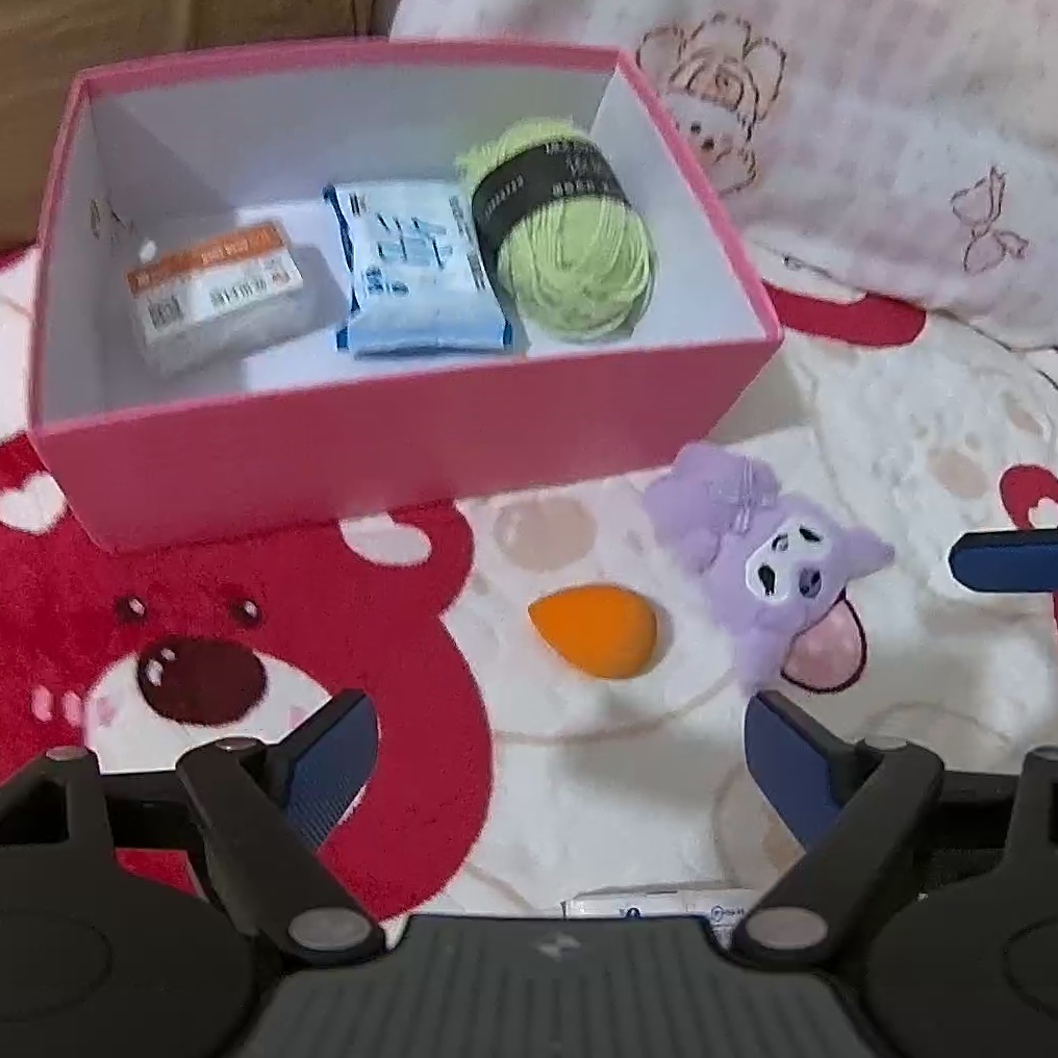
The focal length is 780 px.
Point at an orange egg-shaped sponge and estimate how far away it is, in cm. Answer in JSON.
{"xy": [605, 628], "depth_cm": 31.4}
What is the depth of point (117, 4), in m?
0.274
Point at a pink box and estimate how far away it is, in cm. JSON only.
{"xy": [298, 431], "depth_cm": 25.5}
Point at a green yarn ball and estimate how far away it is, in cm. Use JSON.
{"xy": [576, 267], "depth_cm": 35.8}
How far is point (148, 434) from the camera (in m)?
0.225
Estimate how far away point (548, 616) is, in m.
0.322
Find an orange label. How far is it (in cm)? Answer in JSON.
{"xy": [263, 238], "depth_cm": 34.6}
